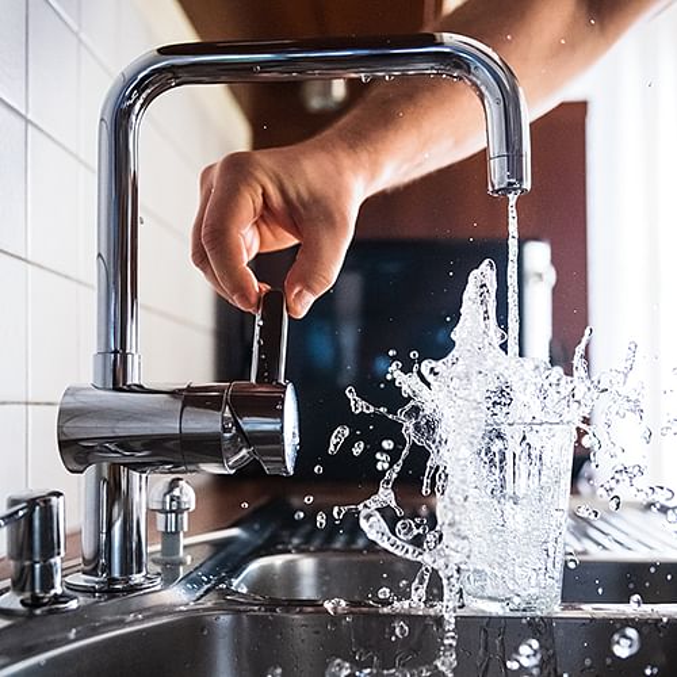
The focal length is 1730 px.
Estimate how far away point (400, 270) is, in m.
1.424
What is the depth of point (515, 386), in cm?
111.1
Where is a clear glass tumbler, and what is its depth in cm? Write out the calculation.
Location: (516, 517)
Endpoints: (504, 611), (528, 424)
Size in the image = √((528 − 504)² + (611 − 424)²) = 189 px
Actual size ≈ 11.6 cm
Depth = focal length × actual size / size in the image = 1730 × 11.6 / 189 = 106.2 cm
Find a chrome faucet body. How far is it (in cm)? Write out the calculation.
Location: (218, 408)
Endpoints: (84, 582), (368, 38)
Size in the image = √((368 − 84)² + (582 − 38)²) = 614 px
Actual size ≈ 36.2 cm
Depth = focal length × actual size / size in the image = 1730 × 36.2 / 614 = 102.0 cm
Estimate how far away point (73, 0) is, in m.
1.253
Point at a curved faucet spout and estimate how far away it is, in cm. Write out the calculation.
Location: (260, 71)
Endpoints: (102, 213), (484, 46)
Size in the image = √((484 − 102)² + (213 − 46)²) = 417 px
Actual size ≈ 24.8 cm
Depth = focal length × actual size / size in the image = 1730 × 24.8 / 417 = 102.9 cm
